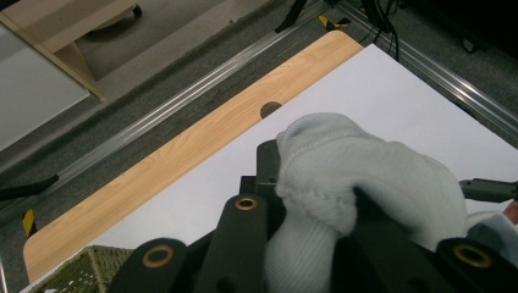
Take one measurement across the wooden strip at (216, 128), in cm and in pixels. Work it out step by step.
Real size ≈ 78.9 cm
Edges: (26, 263), (347, 37)
Size in pixels = sqrt((347 - 26)^2 + (263 - 37)^2) = 393 px
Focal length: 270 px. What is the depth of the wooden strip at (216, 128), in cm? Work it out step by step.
Depth = focal length * real size / size in pixels = 270 * 78.9 / 393 = 54.2 cm
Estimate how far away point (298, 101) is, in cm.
51.6
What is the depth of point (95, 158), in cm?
127.2
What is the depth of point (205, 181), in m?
0.48
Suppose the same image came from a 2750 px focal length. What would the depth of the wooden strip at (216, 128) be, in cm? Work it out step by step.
Depth = focal length * real size / size in pixels = 2750 * 78.9 / 393 = 552.1 cm
